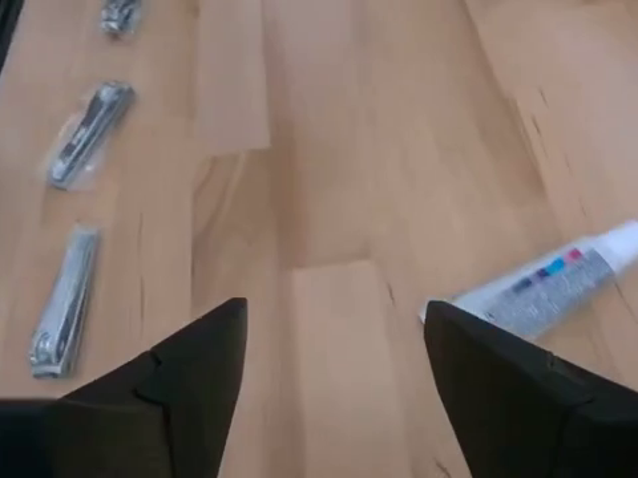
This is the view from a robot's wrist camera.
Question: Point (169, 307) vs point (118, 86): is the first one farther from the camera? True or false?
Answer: false

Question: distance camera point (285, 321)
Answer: 20.3 cm

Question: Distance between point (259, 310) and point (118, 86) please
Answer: 17.8 cm

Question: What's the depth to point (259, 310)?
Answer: 20.7 cm

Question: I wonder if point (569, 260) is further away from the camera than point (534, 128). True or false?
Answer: false

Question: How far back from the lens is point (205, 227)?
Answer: 23.0 cm

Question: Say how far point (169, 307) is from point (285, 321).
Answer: 5.9 cm

